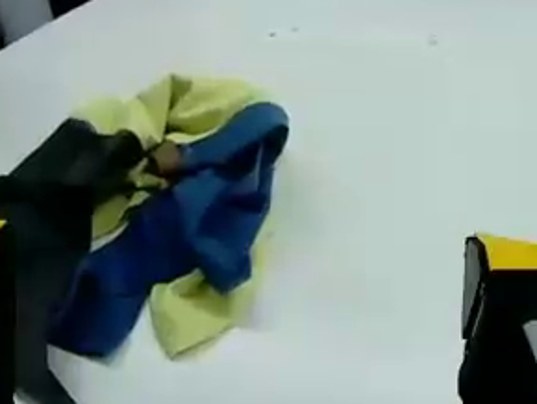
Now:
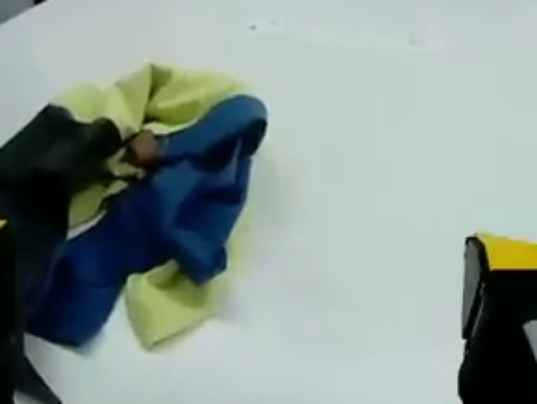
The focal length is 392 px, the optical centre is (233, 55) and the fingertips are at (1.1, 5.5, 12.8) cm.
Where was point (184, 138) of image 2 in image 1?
[206, 147]
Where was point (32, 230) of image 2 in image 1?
[55, 242]
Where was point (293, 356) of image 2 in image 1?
[317, 362]
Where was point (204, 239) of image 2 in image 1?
[228, 247]
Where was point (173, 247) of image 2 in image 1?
[196, 256]
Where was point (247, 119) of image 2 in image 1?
[268, 126]
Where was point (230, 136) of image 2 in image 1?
[252, 143]
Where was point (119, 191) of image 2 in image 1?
[141, 202]
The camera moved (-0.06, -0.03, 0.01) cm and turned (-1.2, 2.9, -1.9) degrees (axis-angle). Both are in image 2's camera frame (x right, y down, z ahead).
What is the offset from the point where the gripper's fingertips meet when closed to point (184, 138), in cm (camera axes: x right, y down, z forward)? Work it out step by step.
Same point in image 1: (206, 147)
Lens distortion: small
Without the rotation = (206, 147) rotated by (1.2, -2.9, 1.9) degrees = (183, 138)
Shift in x = 183 - 184 = -1 px, too small to triangulate
Depth by eye ~ 24.5 cm
Right of the camera = (x - centre x) * depth / focal length = (184 - 233) * 24.5 / 392 = -3.1 cm
Down from the camera = (y - centre y) * depth / focal length = (138 - 55) * 24.5 / 392 = 5.2 cm
Offset = (right, down, depth) - fingertips = (-3.1, 5.2, 24.5) - (1.1, 5.5, 12.8) = (-4.2, -0.3, 11.7) cm
Between the fingers? no
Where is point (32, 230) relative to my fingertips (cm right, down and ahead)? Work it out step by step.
Same point in image 1: (55, 242)
Lens distortion: too large to triangulate
Depth by eye ~ 23.5 cm
Right of the camera ~ -14.5 cm
Down from the camera ~ 12.7 cm
Offset = (right, down, depth) - fingertips = (-14.5, 12.7, 23.5) - (1.1, 5.5, 12.8) = (-15.6, 7.2, 10.7) cm
Between the fingers? no
